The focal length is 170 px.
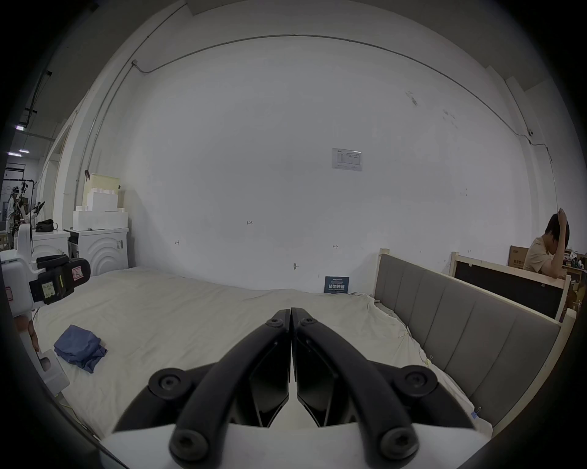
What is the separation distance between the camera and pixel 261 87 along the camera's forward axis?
113.0 centimetres

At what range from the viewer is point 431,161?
111.0 centimetres

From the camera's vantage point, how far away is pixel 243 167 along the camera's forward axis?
118.0cm

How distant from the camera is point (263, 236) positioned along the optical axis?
3.934ft

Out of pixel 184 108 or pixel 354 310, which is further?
pixel 184 108

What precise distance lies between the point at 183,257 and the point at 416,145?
7.123 feet

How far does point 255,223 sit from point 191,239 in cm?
55.5

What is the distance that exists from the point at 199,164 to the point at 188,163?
4.49 inches

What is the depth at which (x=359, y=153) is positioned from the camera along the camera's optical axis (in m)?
1.143

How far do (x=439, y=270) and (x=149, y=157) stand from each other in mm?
2895

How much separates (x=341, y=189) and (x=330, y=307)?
2.572ft

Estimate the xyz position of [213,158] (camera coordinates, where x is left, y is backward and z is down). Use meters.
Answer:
(0.632, -1.183, -0.604)

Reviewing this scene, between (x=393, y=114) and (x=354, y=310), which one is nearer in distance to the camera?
(x=354, y=310)

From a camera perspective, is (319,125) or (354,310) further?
(319,125)

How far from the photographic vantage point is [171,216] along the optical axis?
122.1 centimetres

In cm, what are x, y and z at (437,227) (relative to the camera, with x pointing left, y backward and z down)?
(-120.7, -114.1, -6.7)

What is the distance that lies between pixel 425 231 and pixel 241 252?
4.779ft

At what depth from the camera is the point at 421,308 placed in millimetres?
545

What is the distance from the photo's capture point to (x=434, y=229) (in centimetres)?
114.3

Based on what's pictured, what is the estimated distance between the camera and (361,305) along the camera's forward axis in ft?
2.955

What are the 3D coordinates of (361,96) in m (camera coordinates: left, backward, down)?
(-0.579, -1.106, -1.197)
